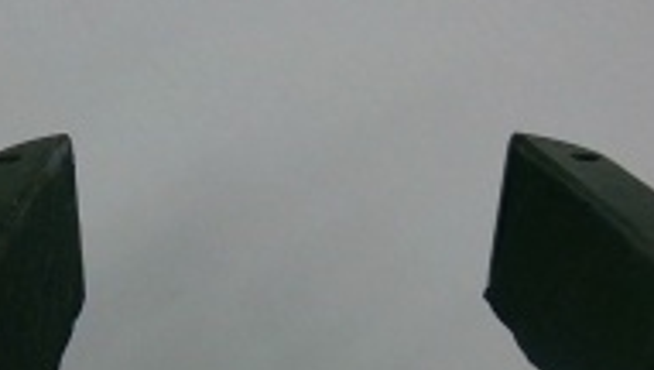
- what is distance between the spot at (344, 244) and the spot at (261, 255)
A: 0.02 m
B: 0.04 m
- A: 0.02 m
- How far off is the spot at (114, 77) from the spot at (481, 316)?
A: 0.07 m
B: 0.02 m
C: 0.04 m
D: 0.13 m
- D: 0.13 m
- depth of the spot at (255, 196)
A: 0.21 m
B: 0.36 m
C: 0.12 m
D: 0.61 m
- A: 0.21 m
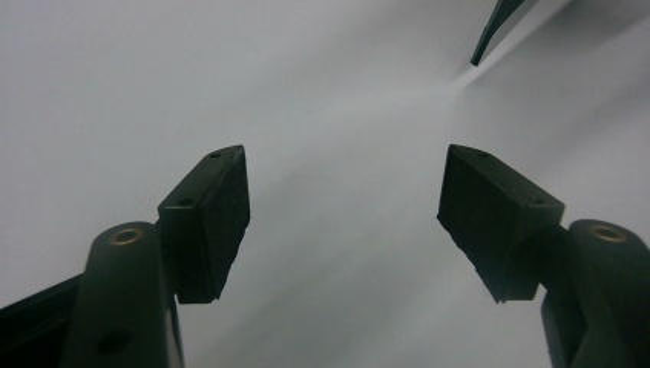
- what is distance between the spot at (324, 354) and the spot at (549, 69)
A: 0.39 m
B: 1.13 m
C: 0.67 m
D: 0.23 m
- D: 0.23 m
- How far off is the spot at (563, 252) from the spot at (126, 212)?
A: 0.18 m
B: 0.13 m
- A: 0.18 m
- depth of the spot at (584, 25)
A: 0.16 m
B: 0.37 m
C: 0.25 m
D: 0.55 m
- C: 0.25 m
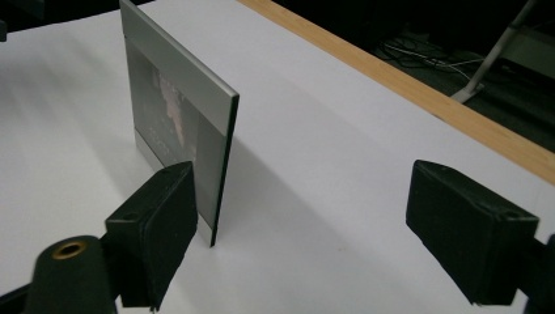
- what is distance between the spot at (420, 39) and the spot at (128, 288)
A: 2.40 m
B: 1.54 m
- A: 2.40 m
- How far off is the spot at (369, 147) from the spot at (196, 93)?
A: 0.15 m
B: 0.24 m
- B: 0.24 m
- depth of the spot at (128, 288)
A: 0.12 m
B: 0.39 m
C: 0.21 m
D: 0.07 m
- D: 0.07 m
